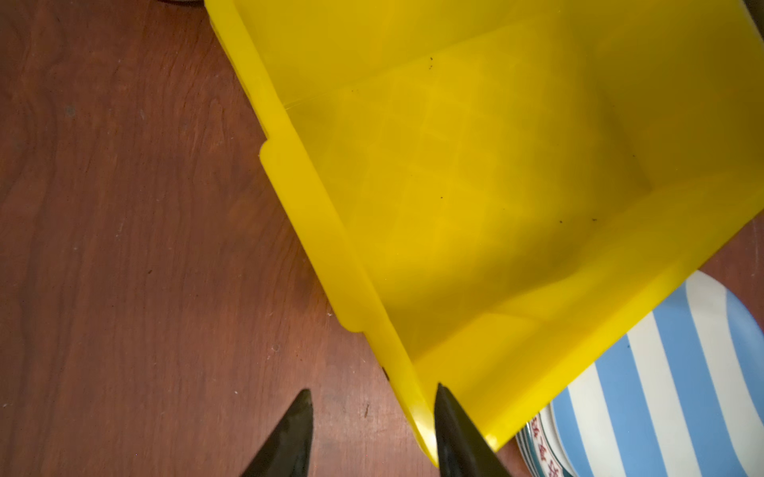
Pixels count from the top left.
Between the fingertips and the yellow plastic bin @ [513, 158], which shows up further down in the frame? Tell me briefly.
In the frame, the fingertips appear further down.
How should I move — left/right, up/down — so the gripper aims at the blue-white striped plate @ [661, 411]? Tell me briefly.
Just 27 cm to the right and 15 cm down.
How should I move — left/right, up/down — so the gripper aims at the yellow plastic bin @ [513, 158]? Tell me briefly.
Just 14 cm to the right and 4 cm up.
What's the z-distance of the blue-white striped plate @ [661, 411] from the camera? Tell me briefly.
24 cm from the camera.
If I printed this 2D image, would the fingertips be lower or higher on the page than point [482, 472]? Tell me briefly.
In the 2D image, the fingertips appear higher than point [482, 472].
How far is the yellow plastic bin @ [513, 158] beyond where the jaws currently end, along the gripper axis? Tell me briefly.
Estimated 20 cm.
